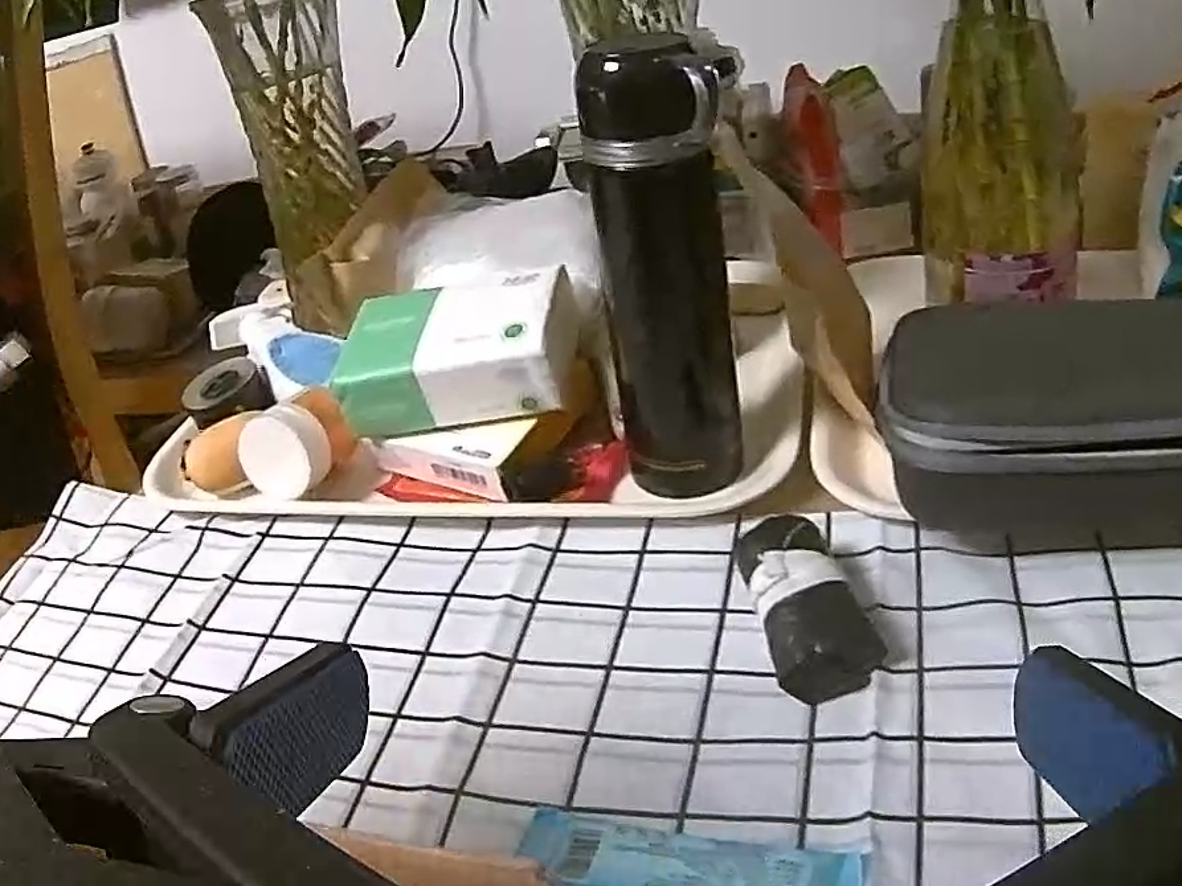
The horizontal direction the blue packet must move in the image to reach the grey zip case at pixel column 1086, row 406 is right.
Vertical direction in the photo, the blue packet to the black flask: up.
In this picture, the grey zip case at pixel column 1086, row 406 is positioned, with respect to the black roll, to the right.
As the camera sees it, getting the black flask at pixel column 655, row 277 to the grey zip case at pixel column 1086, row 406 takes a move of 0.194 meters right, 0.063 meters down and 0.055 meters back.
the blue packet is the destination; in depth from the camera, the black flask goes closer
The vertical direction in the picture that takes the black flask to the black roll is down.
